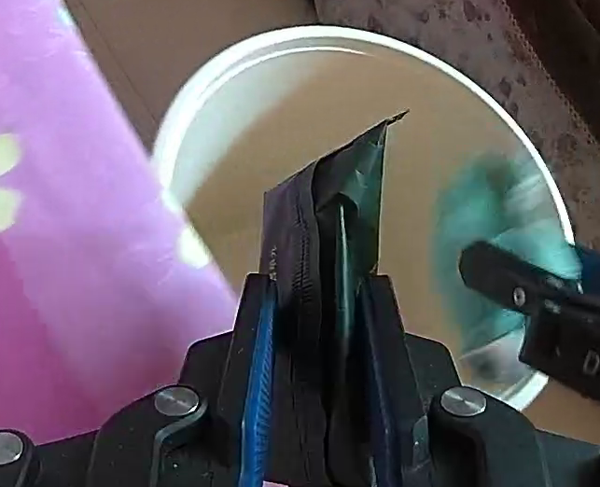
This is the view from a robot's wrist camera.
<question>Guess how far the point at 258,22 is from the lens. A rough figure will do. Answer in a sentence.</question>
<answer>I'd estimate 33 inches.</answer>
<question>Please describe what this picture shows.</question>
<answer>A black gripper with blue pads holds a dark wrapper above a round white-rimmed container, with a pink and purple item on the left and part of another gripper holding something green on the right.</answer>
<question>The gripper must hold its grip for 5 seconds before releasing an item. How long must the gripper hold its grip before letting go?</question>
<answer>5 seconds</answer>
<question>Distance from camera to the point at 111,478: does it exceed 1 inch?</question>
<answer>yes</answer>
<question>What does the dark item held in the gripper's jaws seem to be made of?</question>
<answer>Thin, shiny plastic or foil</answer>
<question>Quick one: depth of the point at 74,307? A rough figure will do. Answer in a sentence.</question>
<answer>I'd say 6 inches.</answer>
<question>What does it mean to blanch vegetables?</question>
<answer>Boil them briefly, then cool them quickly</answer>
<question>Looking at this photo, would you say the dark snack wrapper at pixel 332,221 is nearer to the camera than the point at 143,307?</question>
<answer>yes</answer>
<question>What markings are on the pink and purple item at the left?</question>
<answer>It has pale yellow-green spots.</answer>
